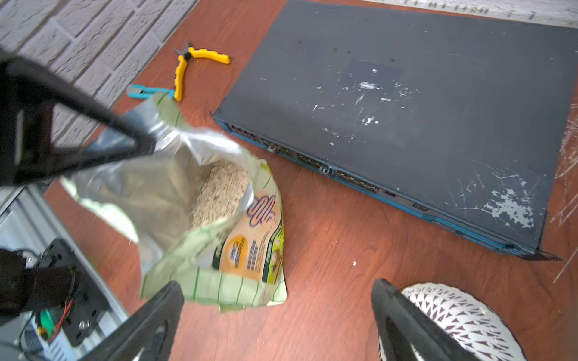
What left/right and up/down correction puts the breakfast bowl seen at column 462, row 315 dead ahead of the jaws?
Right by 0.177 meters; down by 0.116 meters.
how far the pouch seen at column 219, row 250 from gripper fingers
Approx. 0.088 meters.
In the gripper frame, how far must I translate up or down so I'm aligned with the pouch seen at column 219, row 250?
Down by 0.035 meters.
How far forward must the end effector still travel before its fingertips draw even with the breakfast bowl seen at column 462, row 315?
Approx. 0.062 meters.
